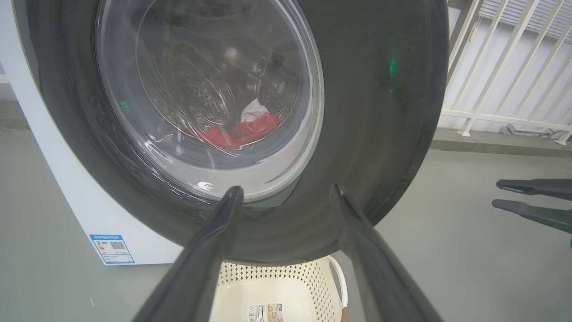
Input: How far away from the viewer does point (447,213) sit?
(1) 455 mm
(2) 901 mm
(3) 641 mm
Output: 2
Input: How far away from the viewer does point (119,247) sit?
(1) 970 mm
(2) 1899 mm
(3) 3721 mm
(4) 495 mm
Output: 4
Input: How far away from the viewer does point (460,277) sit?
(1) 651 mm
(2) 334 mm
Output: 1
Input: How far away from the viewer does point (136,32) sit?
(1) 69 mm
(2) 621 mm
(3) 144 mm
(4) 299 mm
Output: 4
